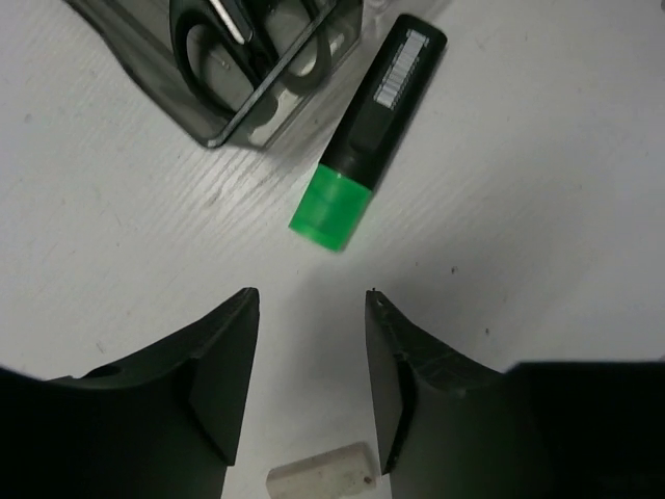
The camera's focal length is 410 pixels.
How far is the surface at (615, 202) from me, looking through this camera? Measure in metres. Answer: 0.184 m
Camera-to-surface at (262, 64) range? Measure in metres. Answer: 0.178 m
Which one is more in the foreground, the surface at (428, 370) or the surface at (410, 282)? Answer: the surface at (428, 370)
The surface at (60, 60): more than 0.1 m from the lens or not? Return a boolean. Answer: true
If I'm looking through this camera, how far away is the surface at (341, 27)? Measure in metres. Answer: 0.182 m
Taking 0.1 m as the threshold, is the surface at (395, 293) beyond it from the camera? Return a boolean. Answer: true
